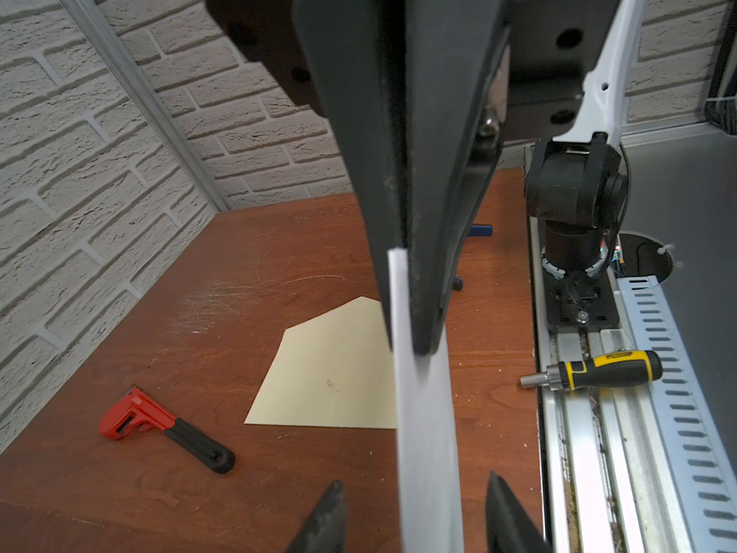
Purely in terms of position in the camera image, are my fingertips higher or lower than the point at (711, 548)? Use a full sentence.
In the camera image, the fingertips appear higher than the point at (711, 548).
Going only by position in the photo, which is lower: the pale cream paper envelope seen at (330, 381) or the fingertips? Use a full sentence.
The fingertips are lower in the photo.
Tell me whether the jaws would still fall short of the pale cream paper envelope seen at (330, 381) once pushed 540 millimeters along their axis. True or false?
False.
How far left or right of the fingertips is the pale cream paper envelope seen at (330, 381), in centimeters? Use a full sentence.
To line the gripper up with the pale cream paper envelope seen at (330, 381), it needs to move 9.9 centimeters left.
